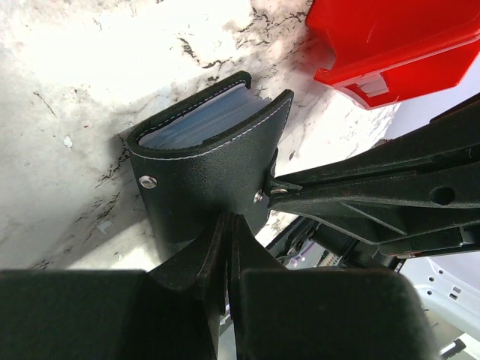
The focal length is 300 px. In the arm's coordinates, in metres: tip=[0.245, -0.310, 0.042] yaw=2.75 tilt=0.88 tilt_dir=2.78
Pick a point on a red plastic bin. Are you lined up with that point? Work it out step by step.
Red plastic bin: pixel (407, 49)
Where the gripper would land if lowered straight down: (190, 193)
Gap right in the picture ~ 0.083 m
Gap up in the picture ~ 0.068 m
Picture right, in the arm's axes = (cos(yaw), sin(yaw)) = (cos(2.75), sin(2.75)) = (-0.924, 0.382)
Picture up, in the arm's axes = (-sin(yaw), cos(yaw)) = (-0.382, -0.924)
Move = gap right * picture right + gap up * picture up = 0.083 * (-0.924, 0.382) + 0.068 * (-0.382, -0.924) = (-0.103, -0.031) m
Target = tip + move = (0.245, -0.310) + (-0.103, -0.031) = (0.142, -0.341) m
Distance to move = sqrt((-0.103)**2 + (-0.031)**2) = 0.108 m
Lined up (within 0.02 m)? 0.108 >= 0.02, so no
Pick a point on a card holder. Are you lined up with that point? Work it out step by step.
Card holder: pixel (189, 183)
Where the gripper would land if lowered straight down: (190, 193)
Gap right in the picture ~ -0.016 m
Gap up in the picture ~ 0.039 m
Picture right, in the arm's axes = (cos(yaw), sin(yaw)) = (cos(2.75), sin(2.75)) = (-0.924, 0.382)
Picture up, in the arm's axes = (-sin(yaw), cos(yaw)) = (-0.382, -0.924)
Move = gap right * picture right + gap up * picture up = -0.016 * (-0.924, 0.382) + 0.039 * (-0.382, -0.924) = (0.000, -0.042) m
Target = tip + move = (0.245, -0.310) + (0.000, -0.042) = (0.245, -0.352) m
Distance to move = sqrt(0.000**2 + (-0.042)**2) = 0.042 m
Lined up (within 0.02 m)? 0.042 >= 0.02, so no
